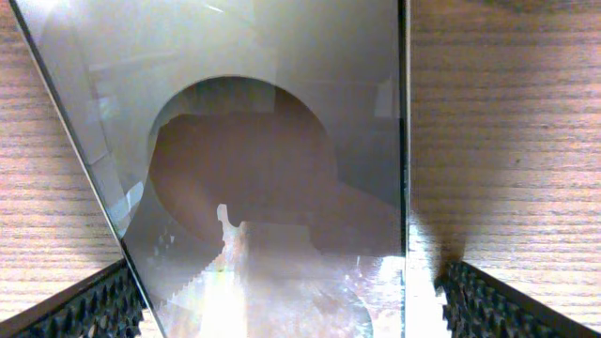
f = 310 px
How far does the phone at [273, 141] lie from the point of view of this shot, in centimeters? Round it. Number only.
7
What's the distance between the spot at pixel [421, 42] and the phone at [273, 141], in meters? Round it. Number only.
0.04
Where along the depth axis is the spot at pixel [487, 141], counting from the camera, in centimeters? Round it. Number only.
8
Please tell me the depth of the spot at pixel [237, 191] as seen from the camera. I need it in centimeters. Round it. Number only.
8
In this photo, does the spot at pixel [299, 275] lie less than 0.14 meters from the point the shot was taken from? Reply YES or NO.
YES
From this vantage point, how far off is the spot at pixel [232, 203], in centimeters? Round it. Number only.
8
